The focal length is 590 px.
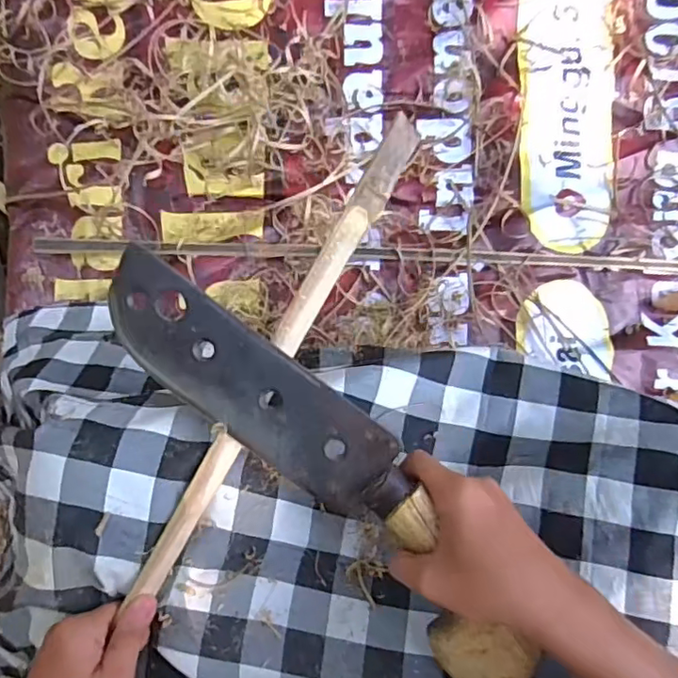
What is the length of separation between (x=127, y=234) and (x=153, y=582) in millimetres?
367

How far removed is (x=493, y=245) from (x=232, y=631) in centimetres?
44.9

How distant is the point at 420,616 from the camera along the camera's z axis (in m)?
0.408

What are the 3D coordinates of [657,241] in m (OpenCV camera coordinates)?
(0.338, -0.096, 0.651)

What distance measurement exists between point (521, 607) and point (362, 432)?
0.455 feet

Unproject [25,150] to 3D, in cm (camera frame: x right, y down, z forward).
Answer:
(-31.6, -18.2, 63.1)

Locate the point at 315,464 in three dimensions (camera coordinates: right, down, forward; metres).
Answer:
(-0.015, 0.086, 0.380)

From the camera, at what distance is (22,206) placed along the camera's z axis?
0.619 meters

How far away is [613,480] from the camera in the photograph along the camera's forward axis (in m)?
0.399

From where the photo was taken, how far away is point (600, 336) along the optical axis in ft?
2.026

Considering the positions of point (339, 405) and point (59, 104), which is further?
point (59, 104)

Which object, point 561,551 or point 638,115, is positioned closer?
point 561,551

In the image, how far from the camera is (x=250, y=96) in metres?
0.616

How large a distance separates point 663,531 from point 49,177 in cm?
62.6

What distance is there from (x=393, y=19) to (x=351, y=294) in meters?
0.289

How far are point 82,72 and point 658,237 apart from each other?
61.2 centimetres

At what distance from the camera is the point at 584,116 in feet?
2.184

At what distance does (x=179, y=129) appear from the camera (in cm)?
60.9

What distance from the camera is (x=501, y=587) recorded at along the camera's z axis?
31.6cm

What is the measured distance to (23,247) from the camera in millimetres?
619

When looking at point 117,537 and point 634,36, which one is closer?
point 117,537
